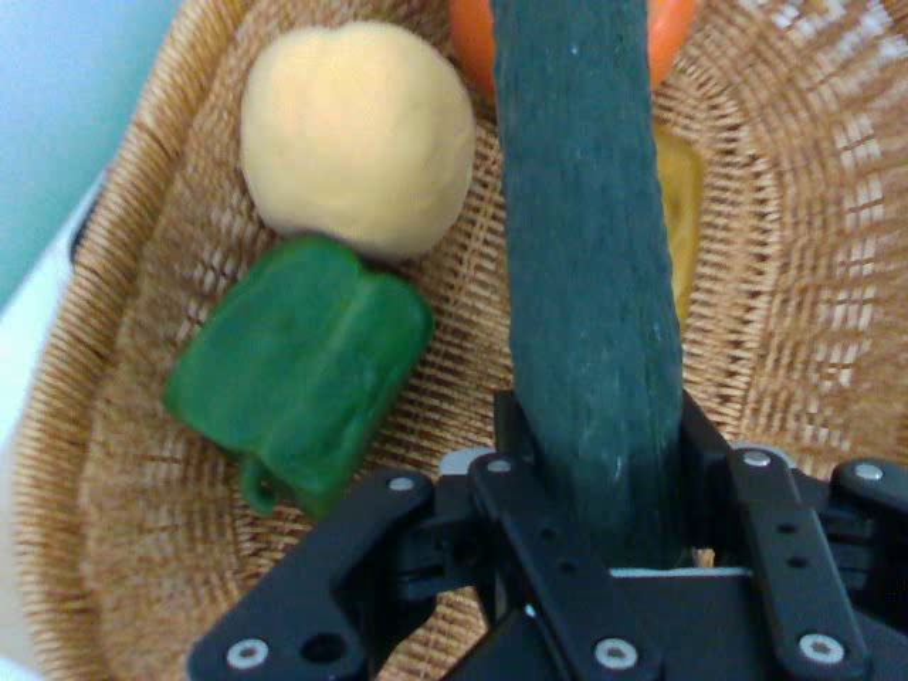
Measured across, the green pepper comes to six centimetres.
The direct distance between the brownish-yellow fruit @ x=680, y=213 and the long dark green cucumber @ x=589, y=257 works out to twelve centimetres.
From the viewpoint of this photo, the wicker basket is twenty-eight centimetres away.
